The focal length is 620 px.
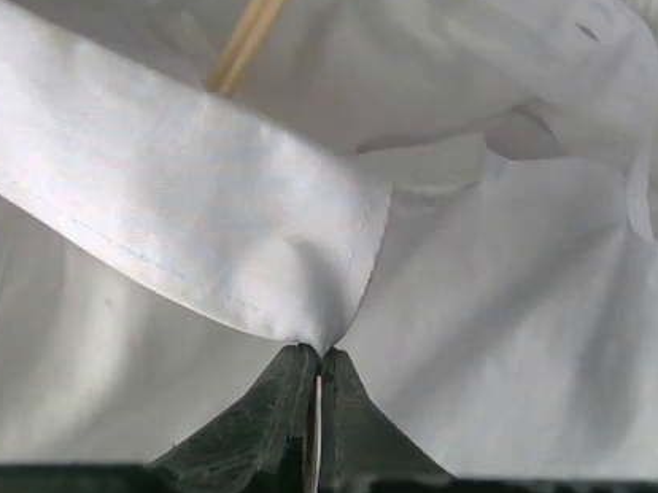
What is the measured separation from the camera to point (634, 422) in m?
0.271

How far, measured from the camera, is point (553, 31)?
27.8cm

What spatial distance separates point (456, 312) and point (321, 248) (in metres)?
0.148

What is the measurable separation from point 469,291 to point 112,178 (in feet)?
0.575

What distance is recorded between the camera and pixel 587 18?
273 mm

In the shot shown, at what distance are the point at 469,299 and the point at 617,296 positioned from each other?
0.066 m

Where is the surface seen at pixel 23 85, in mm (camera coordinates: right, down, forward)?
(-71, -37, 147)

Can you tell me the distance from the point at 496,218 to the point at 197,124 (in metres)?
0.172

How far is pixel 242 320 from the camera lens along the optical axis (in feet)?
0.458

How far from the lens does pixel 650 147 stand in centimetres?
27.5

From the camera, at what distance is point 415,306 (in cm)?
27.3

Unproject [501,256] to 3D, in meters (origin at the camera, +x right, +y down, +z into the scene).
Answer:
(0.077, 0.005, 0.276)

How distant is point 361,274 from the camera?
14.0cm

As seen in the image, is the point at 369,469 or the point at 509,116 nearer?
the point at 369,469

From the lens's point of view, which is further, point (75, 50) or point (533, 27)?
point (533, 27)

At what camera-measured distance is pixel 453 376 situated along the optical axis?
0.895 feet

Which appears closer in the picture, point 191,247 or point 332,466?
point 332,466
